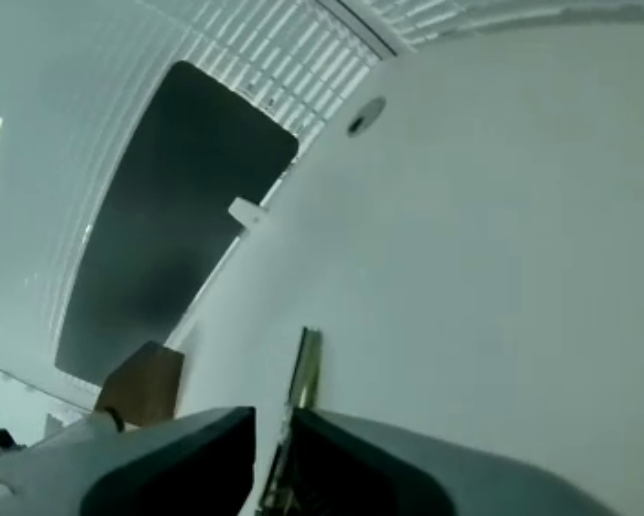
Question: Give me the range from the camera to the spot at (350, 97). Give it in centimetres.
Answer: 42.0 centimetres

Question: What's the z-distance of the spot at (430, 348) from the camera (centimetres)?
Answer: 13.5 centimetres

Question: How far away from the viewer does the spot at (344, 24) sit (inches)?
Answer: 14.5 inches

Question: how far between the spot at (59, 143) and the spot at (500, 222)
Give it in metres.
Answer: 0.608 metres

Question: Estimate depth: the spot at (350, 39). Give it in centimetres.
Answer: 38.7 centimetres

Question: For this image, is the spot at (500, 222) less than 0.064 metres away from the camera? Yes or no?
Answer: No

